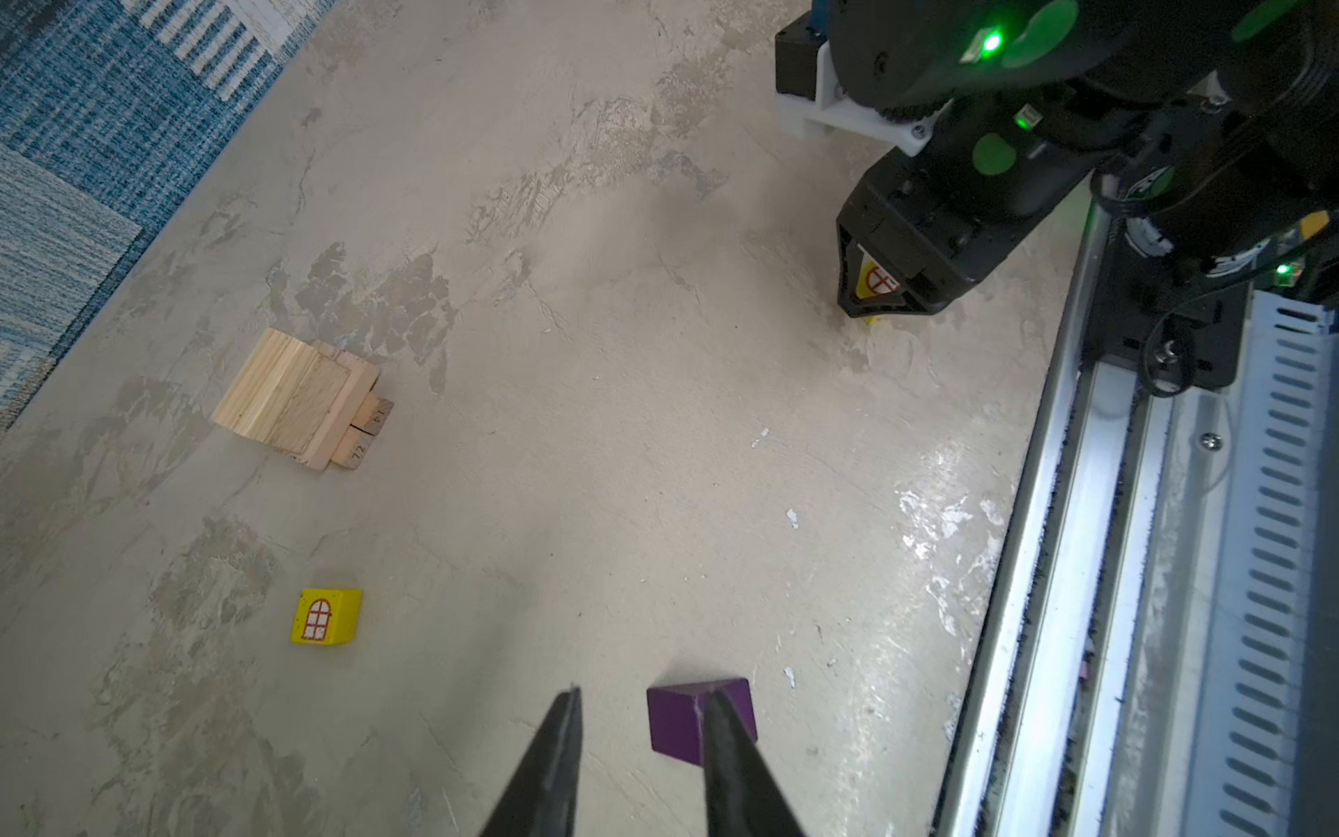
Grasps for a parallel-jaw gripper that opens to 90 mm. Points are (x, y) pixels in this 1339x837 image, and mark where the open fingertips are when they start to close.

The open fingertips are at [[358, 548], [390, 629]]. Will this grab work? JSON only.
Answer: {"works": false, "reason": "slips"}

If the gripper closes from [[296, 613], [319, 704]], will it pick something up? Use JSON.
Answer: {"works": false, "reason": "slips"}

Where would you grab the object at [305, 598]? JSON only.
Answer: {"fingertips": [[325, 571], [351, 656]]}

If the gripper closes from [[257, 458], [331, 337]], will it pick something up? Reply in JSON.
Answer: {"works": true}

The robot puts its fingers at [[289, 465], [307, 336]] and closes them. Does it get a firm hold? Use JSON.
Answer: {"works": true}

